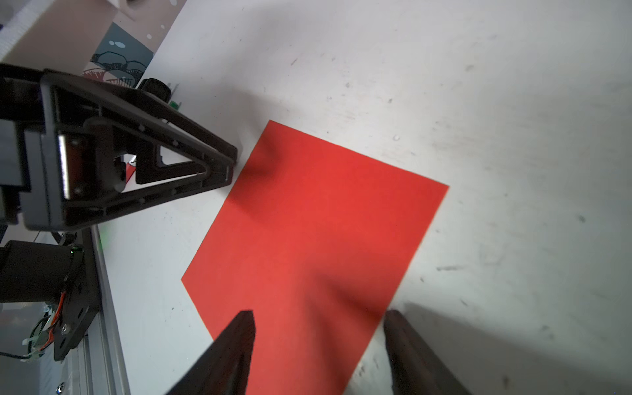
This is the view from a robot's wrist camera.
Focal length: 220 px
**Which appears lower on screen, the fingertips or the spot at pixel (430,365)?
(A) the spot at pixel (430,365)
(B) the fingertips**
(A) the spot at pixel (430,365)

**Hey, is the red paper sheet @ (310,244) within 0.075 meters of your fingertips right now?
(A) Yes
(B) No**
(A) Yes

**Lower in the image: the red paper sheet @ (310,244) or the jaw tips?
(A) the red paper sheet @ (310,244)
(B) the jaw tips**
(B) the jaw tips

